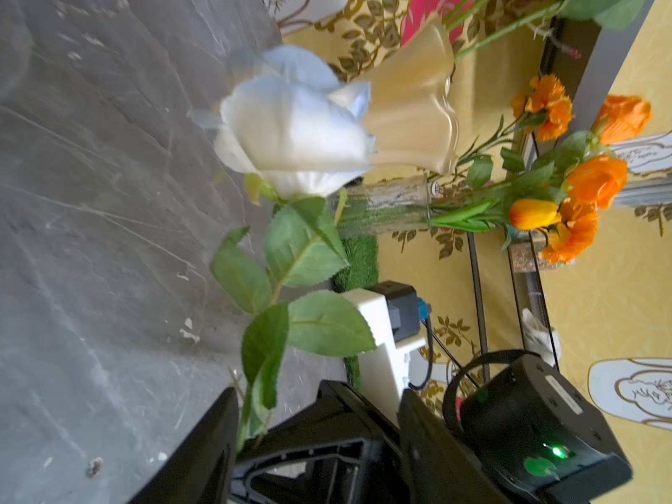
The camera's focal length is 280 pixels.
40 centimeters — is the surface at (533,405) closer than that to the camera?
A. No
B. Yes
B
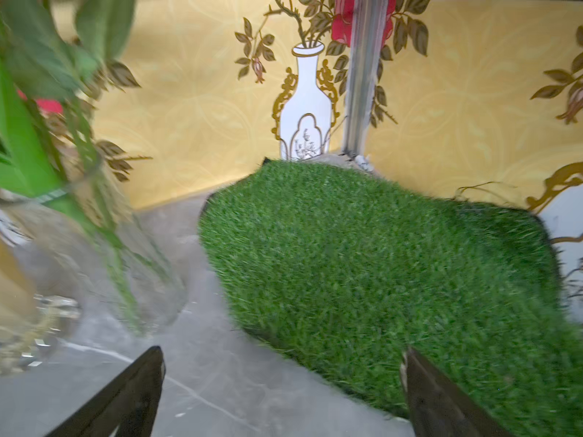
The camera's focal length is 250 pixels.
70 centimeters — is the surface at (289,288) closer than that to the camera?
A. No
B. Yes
B
